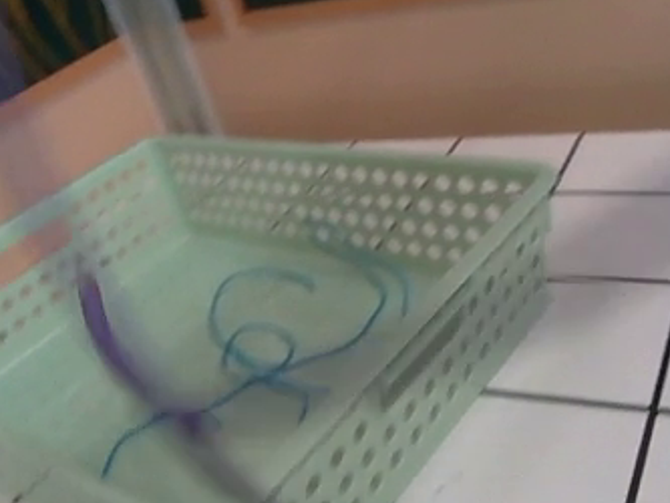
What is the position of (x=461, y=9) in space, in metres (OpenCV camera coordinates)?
(0.105, -0.197, 0.663)

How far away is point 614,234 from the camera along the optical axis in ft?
1.555

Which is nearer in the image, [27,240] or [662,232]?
[662,232]

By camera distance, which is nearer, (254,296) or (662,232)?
(662,232)

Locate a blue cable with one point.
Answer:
[278,347]

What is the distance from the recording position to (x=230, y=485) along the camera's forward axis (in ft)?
1.237

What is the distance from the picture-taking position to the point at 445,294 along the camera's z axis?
1.056 feet

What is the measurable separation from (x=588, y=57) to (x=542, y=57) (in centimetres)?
3.8

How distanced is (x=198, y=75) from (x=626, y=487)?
633 mm

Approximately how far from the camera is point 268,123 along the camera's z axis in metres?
0.822

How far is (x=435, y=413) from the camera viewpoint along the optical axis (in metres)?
0.350

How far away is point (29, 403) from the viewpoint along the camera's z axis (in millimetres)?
486

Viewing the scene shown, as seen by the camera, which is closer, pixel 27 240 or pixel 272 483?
pixel 272 483

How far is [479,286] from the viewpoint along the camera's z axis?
1.150 ft

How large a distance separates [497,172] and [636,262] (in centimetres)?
10.4

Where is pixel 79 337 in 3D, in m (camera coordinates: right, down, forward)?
(-0.169, 0.058, 0.537)

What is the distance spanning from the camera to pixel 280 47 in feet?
2.516

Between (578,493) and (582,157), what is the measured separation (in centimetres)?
31.4
